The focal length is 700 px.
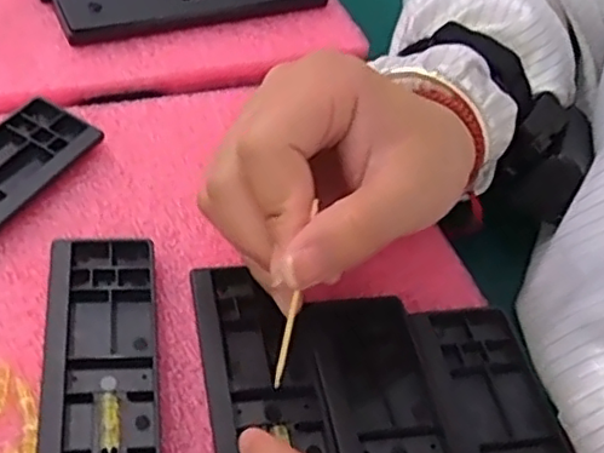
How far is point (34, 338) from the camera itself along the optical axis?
0.856 ft

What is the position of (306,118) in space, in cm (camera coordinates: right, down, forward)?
(0.1, -3.5, 23.0)

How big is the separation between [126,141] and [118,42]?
7.6 centimetres

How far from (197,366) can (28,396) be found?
0.209ft

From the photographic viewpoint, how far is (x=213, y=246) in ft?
1.00

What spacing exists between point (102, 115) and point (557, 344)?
0.744 ft

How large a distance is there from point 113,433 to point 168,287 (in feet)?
0.22

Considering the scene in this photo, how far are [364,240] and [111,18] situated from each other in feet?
0.75

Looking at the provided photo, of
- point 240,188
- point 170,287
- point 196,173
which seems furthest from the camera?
point 196,173

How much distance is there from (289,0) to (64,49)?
5.38 inches

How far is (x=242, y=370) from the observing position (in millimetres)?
268

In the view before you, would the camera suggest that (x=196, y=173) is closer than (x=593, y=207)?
No

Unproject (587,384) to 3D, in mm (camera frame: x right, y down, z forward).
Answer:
(99, 56, 262)

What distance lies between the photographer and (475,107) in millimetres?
309

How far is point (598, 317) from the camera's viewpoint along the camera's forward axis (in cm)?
26.4

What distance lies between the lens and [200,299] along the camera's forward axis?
0.28 metres

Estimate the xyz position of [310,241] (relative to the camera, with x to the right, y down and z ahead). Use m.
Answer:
(0.002, 0.005, 0.218)

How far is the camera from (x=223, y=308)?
28.3cm

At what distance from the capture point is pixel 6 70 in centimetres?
35.0

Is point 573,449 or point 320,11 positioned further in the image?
point 320,11

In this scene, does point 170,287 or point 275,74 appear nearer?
point 275,74

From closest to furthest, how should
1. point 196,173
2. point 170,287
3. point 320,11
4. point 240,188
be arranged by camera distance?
point 240,188 → point 170,287 → point 196,173 → point 320,11

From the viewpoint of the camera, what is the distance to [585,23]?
0.38 m
